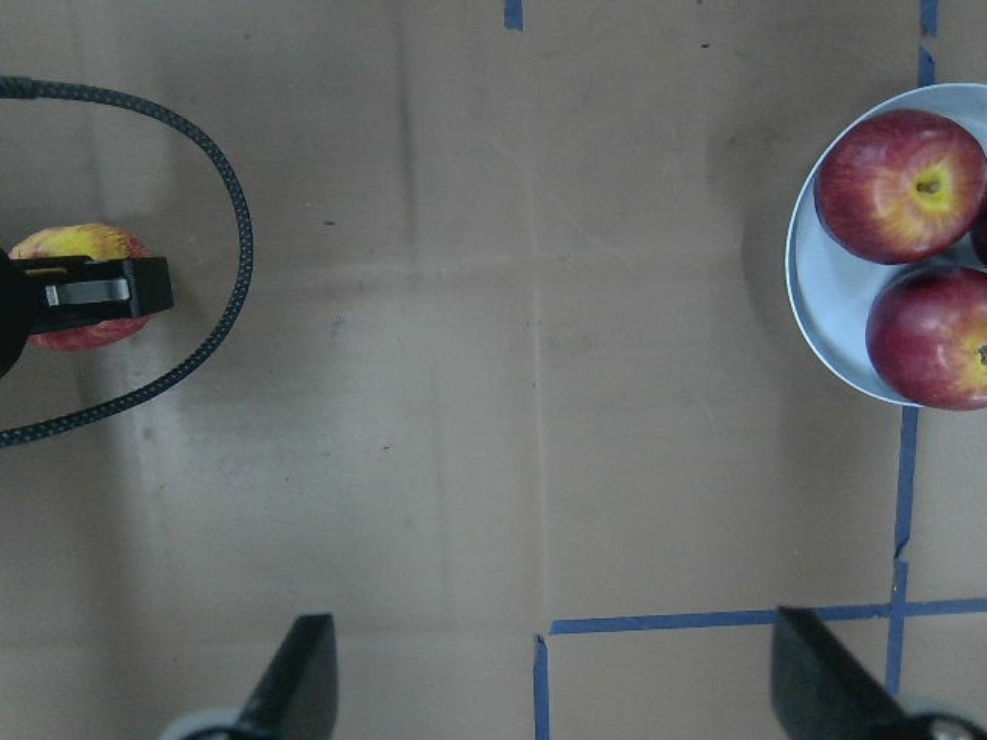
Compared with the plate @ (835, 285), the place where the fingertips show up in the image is lower.
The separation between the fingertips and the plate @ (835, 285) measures 34.7 centimetres.
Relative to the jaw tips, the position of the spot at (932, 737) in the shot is lower.
